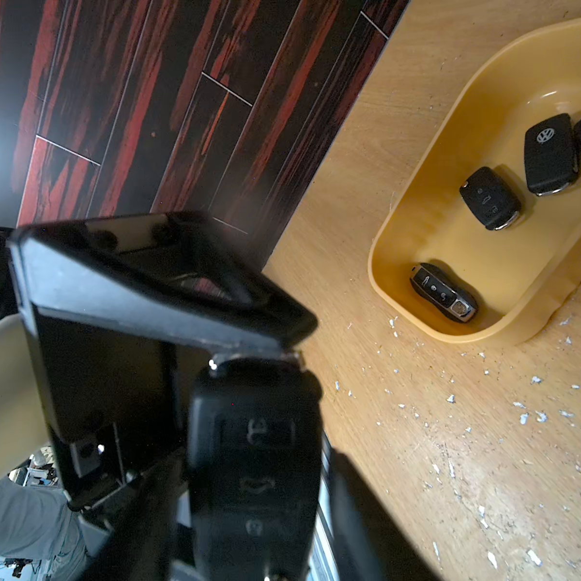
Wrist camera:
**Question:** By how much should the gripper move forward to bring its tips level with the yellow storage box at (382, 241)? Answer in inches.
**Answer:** 11.1

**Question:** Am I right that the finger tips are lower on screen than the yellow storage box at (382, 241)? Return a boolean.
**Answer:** True

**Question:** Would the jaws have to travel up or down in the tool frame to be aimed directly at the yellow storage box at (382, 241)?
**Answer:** down

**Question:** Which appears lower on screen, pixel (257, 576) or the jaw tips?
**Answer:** Pixel (257, 576)

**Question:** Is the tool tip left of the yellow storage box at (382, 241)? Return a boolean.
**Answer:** True

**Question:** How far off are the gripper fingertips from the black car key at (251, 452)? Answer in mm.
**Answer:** 16

